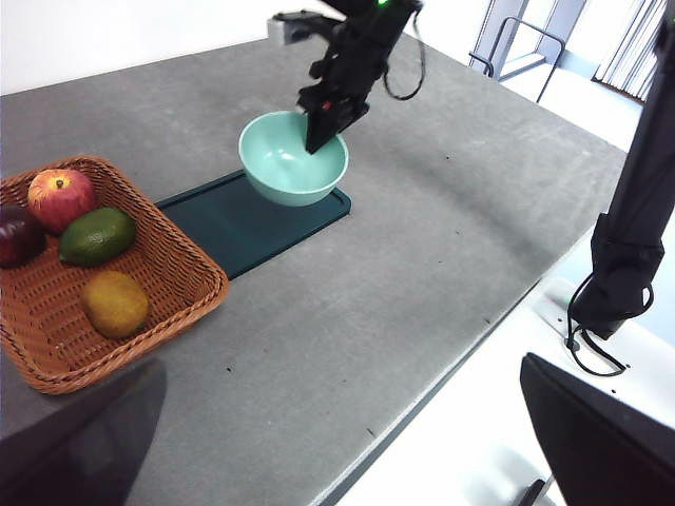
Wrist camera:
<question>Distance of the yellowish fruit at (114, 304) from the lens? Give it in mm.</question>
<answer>about 468 mm</answer>
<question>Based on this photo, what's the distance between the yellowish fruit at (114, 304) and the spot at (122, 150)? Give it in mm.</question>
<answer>about 345 mm</answer>
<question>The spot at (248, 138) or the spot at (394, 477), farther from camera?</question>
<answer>the spot at (248, 138)</answer>
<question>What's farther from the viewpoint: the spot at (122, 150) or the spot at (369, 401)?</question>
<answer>the spot at (122, 150)</answer>
